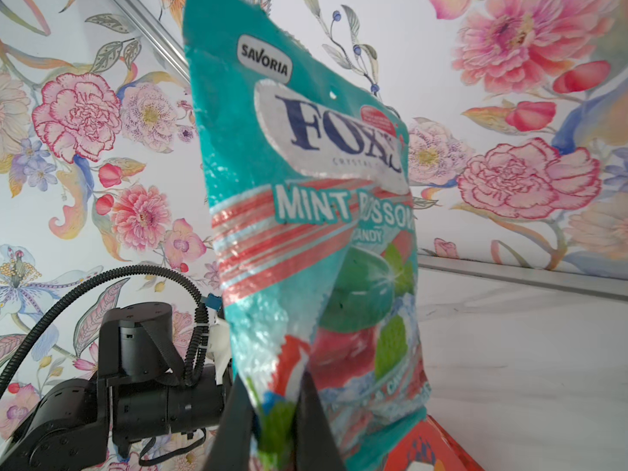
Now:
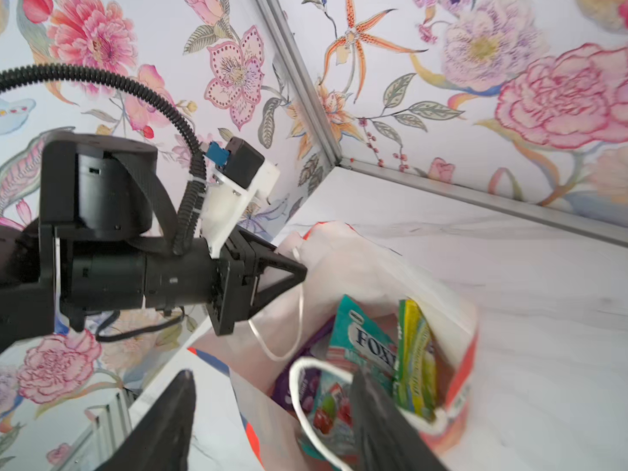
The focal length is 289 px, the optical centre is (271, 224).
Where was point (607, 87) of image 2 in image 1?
[536, 169]
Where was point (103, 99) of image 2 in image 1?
[149, 251]
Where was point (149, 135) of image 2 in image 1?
[185, 270]
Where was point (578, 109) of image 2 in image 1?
[526, 188]
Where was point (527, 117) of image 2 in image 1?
[490, 198]
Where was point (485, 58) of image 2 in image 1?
[432, 162]
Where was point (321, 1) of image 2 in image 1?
hidden
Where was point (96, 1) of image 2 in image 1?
[141, 189]
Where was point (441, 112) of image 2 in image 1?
[420, 203]
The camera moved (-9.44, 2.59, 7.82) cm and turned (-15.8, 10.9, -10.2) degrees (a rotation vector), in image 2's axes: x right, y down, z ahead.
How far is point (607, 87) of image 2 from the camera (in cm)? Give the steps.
Match in image 1: (536, 169)
Lens distortion: small, but non-square pixels can throw off triangulation
Depth ≈ 31.9 cm
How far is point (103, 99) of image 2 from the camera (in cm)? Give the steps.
Match in image 1: (149, 251)
Lens distortion: small, but non-square pixels can throw off triangulation
Depth ≈ 47.5 cm
